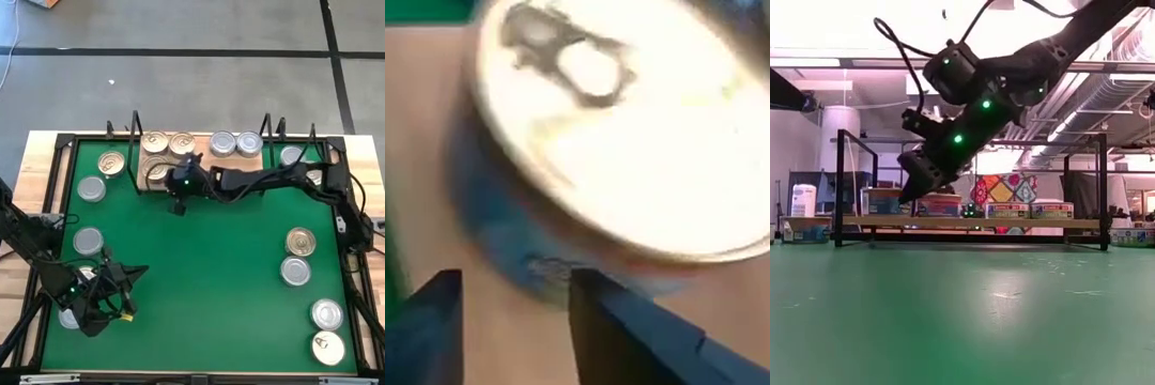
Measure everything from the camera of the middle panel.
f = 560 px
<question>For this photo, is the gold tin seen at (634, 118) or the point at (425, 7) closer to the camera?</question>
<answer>The gold tin seen at (634, 118) sits closer.</answer>
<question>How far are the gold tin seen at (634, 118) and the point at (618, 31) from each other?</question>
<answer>About 2.4 centimetres.</answer>
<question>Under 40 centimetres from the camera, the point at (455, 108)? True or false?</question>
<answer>true</answer>
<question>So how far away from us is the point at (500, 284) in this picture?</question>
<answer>Close to 13.7 centimetres.</answer>
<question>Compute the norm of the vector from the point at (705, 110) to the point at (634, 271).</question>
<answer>Best guess: 4.2 centimetres.</answer>
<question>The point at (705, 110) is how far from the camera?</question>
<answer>I'd estimate 13.2 centimetres.</answer>
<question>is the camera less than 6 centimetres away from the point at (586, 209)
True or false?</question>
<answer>false</answer>
